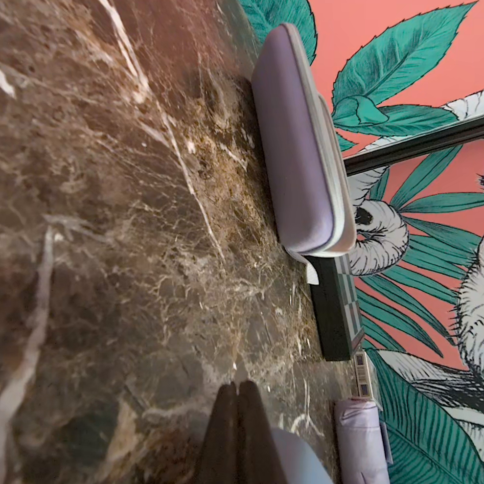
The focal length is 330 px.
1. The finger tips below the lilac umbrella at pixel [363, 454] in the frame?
no
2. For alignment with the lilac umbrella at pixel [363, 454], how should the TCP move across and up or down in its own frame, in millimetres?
117 mm to the right and 224 mm down
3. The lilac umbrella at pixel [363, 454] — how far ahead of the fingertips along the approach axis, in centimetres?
10.6 cm
